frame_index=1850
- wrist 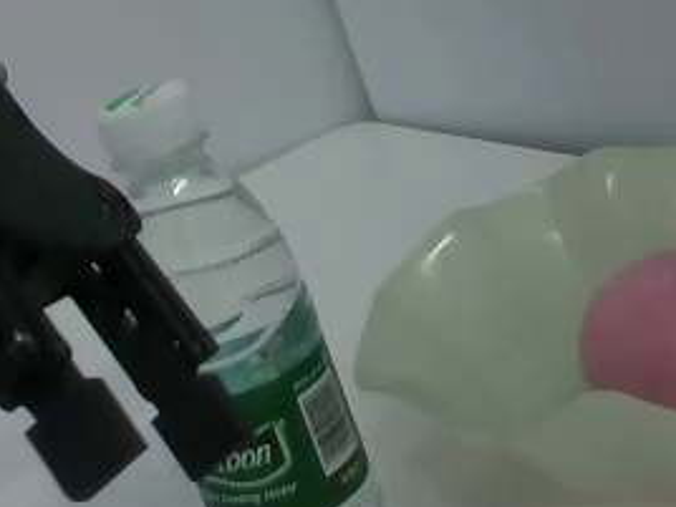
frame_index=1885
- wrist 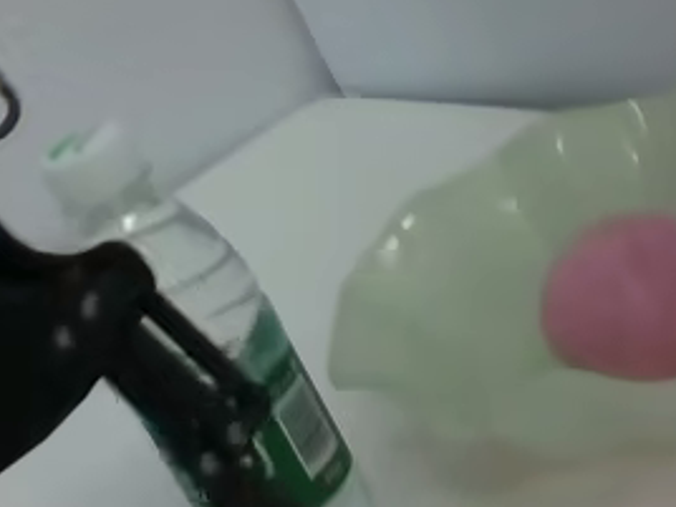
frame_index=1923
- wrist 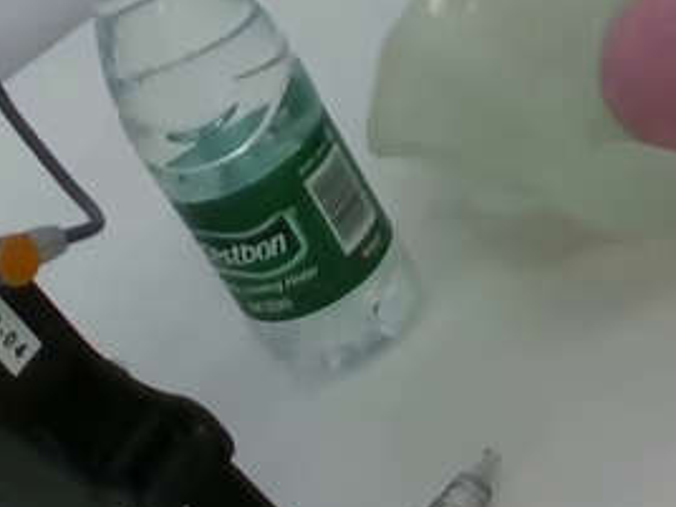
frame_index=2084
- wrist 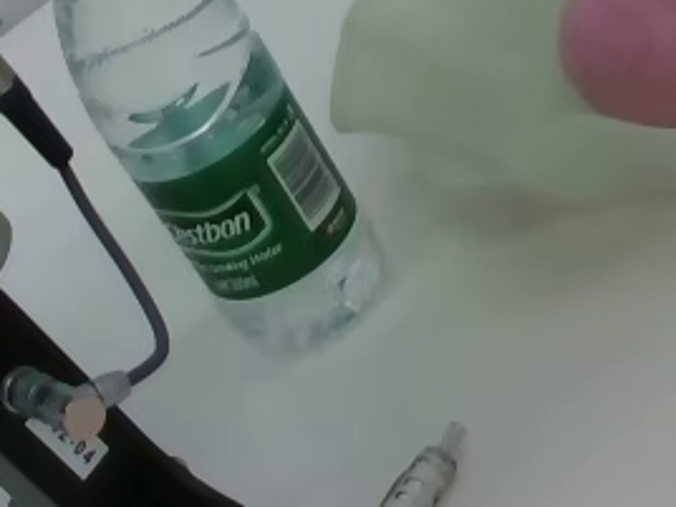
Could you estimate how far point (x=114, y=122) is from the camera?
Approx. 18.5 in.
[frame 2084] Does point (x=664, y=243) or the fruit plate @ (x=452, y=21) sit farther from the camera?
The fruit plate @ (x=452, y=21).
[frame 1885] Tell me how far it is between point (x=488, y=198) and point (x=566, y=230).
Approx. 1.4 in.
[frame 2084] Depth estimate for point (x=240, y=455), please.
Approx. 19.3 in.
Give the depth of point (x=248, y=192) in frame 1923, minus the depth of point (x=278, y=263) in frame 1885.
-13.1 in.
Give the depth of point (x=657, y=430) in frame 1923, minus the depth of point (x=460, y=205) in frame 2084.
-4.3 in.
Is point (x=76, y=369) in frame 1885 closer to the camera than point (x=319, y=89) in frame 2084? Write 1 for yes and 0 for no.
1
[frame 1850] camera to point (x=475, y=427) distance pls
Approx. 20.9 in.
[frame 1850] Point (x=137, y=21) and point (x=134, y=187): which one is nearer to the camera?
Point (x=134, y=187).
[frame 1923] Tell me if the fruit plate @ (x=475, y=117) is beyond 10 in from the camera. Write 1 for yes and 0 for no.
1
